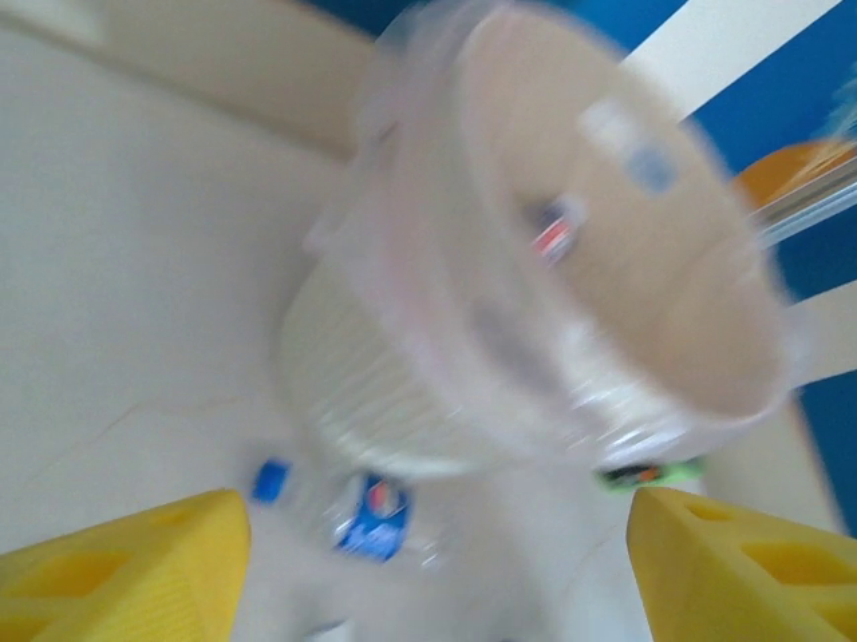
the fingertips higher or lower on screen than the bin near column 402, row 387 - lower
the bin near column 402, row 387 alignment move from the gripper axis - 1.8 centimeters left, then 9.1 centimeters down
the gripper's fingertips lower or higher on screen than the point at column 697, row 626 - higher
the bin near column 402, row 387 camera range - 29.8 centimeters
